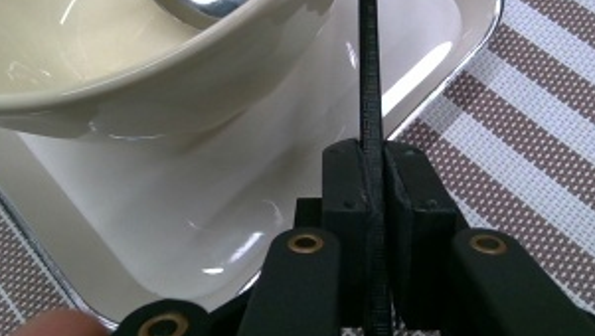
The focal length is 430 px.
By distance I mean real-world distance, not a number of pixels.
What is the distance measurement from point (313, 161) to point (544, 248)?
70 mm

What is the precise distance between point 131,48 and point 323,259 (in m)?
0.11

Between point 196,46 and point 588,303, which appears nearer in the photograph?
point 196,46

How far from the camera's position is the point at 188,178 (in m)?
0.14

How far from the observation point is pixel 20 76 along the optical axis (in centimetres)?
12.2

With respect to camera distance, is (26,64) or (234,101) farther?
(26,64)

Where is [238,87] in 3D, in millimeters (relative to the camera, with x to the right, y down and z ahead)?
(-13, -17, 94)

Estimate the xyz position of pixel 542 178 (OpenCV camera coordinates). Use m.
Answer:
(0.072, 0.003, 0.120)

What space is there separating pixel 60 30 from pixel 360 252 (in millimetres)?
126

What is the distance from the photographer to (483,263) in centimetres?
6.0

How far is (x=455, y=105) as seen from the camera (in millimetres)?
130

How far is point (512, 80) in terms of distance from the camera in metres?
0.13

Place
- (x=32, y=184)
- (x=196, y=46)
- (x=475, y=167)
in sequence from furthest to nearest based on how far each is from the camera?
(x=32, y=184) > (x=475, y=167) > (x=196, y=46)

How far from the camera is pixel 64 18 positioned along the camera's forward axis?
14.4 cm

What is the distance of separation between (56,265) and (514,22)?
16.4 centimetres

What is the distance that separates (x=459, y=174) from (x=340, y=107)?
1.65 inches

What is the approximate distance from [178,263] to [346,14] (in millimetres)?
97

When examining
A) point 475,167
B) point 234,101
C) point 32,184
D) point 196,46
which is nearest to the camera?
point 196,46

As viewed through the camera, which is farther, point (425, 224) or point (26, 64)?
point (26, 64)

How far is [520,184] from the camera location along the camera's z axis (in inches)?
4.74

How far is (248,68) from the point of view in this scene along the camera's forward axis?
87mm

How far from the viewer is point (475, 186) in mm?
122

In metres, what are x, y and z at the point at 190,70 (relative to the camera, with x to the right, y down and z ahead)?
(-0.018, -0.017, 0.074)
